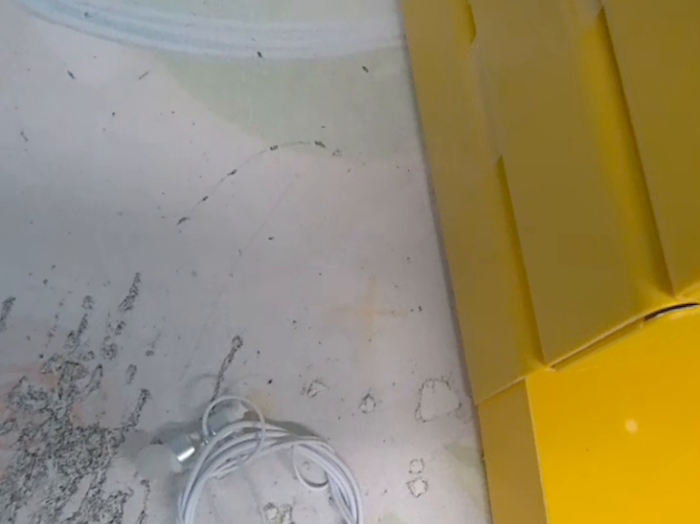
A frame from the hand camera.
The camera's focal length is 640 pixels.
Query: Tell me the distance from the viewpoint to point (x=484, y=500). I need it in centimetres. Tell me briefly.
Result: From the viewpoint of this photo, point (x=484, y=500) is 27.8 cm away.
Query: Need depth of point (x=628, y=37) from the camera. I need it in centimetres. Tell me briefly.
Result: From the viewpoint of this photo, point (x=628, y=37) is 16.1 cm away.
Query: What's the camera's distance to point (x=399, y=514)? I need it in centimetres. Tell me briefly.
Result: Relative to the camera, point (x=399, y=514) sits at a depth of 27.2 cm.
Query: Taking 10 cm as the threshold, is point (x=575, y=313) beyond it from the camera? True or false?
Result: true
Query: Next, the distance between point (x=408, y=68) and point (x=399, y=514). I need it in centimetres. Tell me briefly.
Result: The distance from point (x=408, y=68) to point (x=399, y=514) is 21.0 cm.
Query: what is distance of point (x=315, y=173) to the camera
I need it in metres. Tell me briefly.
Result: Looking through the camera, point (x=315, y=173) is about 0.319 m away.
